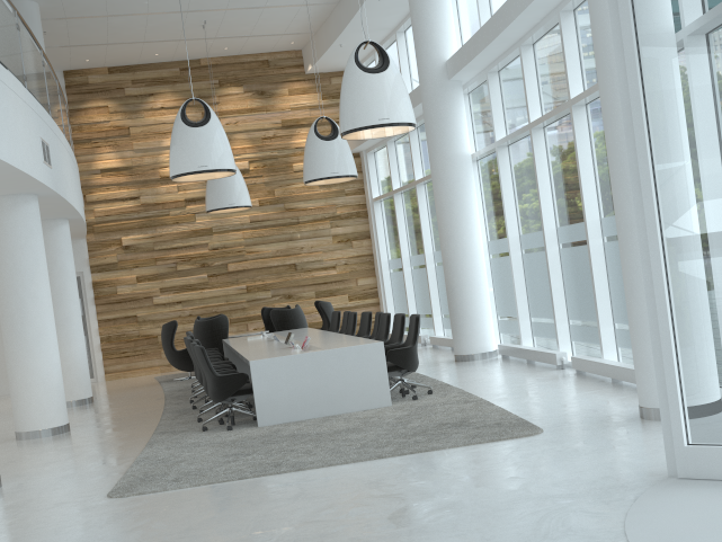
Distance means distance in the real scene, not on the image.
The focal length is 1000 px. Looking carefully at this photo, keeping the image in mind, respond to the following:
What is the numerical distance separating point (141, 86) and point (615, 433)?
1654 cm

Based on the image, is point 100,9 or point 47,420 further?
point 100,9

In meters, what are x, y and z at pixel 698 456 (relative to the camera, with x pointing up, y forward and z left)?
(-1.12, 5.91, -2.03)

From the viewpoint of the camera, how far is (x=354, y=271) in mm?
22500

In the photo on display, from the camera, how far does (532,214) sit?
13.9m

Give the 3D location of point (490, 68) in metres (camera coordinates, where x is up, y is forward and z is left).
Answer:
(2.92, 14.42, -1.87)

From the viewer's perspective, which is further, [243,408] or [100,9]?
[100,9]

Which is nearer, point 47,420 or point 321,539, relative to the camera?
point 321,539

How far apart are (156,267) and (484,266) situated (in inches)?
357

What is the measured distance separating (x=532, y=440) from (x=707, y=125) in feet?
10.5

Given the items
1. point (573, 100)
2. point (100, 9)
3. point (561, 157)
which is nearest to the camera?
point (573, 100)

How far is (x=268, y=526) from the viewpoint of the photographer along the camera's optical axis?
20.6ft

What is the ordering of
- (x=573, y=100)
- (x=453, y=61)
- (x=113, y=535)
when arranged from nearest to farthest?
(x=113, y=535), (x=573, y=100), (x=453, y=61)

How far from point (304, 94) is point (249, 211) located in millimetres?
2900

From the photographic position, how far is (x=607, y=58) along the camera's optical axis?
814cm

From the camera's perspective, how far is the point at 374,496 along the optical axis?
6.73 meters

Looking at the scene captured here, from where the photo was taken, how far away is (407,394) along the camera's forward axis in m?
12.0

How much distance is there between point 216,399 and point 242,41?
38.7ft

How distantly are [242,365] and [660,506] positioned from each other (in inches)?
490

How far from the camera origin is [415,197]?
20.0 metres

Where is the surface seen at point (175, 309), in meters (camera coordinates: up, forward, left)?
(-0.84, 21.90, 4.04)

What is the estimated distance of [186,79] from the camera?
22085mm

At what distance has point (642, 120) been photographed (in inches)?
236
